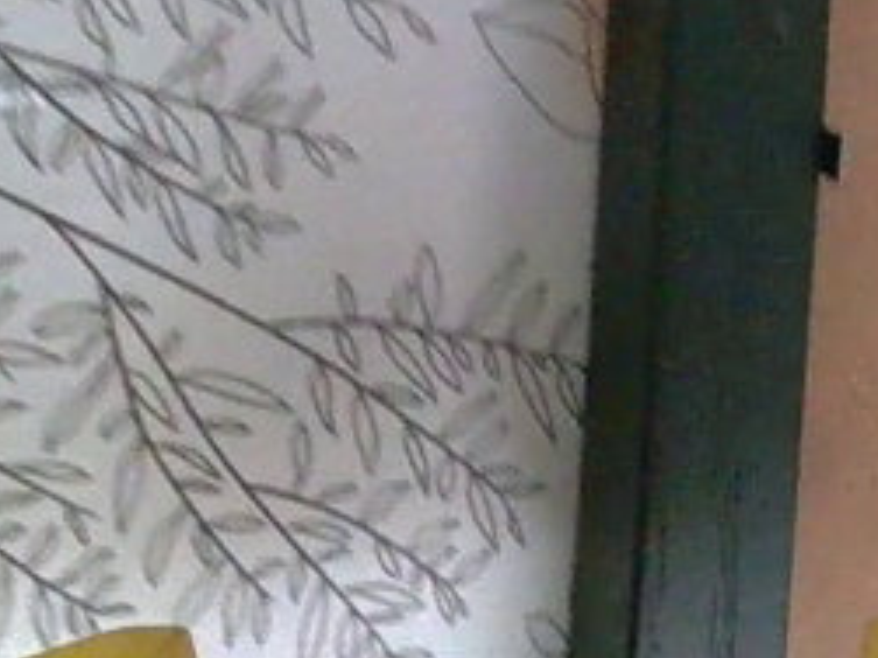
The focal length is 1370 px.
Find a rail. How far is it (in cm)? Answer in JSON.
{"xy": [722, 47], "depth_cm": 11.6}
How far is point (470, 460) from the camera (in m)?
0.125
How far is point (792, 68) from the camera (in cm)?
11.7
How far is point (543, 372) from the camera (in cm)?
12.7
